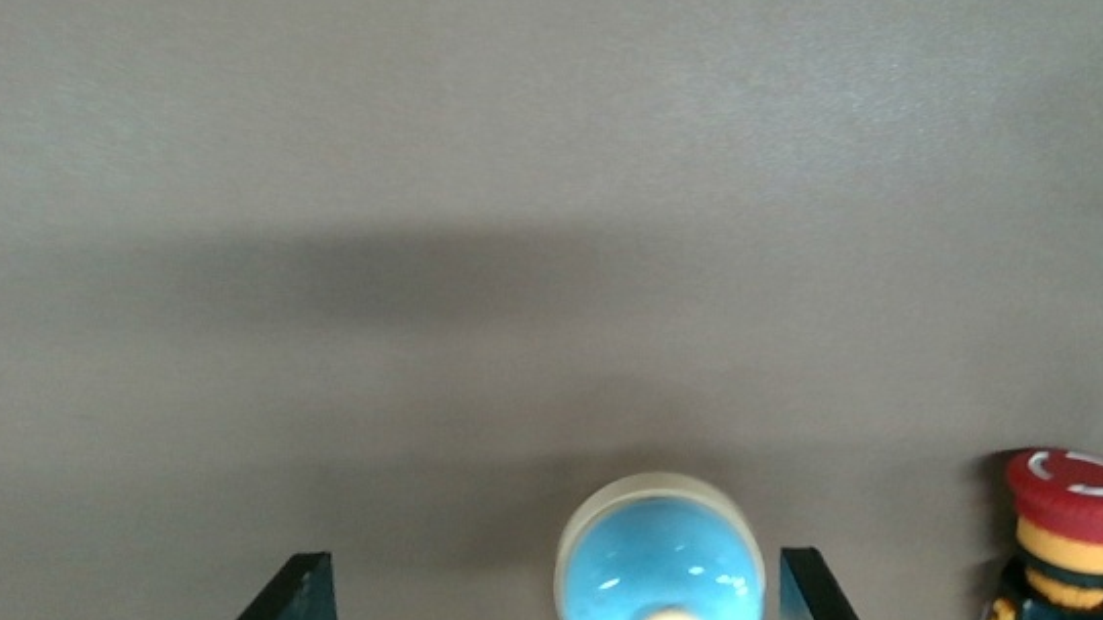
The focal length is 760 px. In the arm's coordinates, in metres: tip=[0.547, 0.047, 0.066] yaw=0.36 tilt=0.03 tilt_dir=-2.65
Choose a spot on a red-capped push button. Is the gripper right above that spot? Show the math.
Red-capped push button: at (1076, 572)
Going straight down, the gripper lands at: (576, 452)
Offset right in the picture: about 0.141 m
Offset up in the picture: about -0.026 m
Picture right, in the arm's axes = (cos(yaw), sin(yaw)) = (cos(0.36), sin(0.36)) = (0.936, 0.352)
Picture up, in the arm's axes = (-sin(yaw), cos(yaw)) = (-0.352, 0.936)
Move = offset right * picture right + offset up * picture up = 0.141 * (0.936, 0.352) + (-0.026) * (-0.352, 0.936) = (0.141, 0.025) m
Goal = tip + move = (0.547, 0.047) + (0.141, 0.025) = (0.688, 0.072) m
Length of the move = sqrt(0.141^2 + 0.025^2) = 0.143 m
Lined up (within 0.02 m)? 0.143 >= 0.02, so no
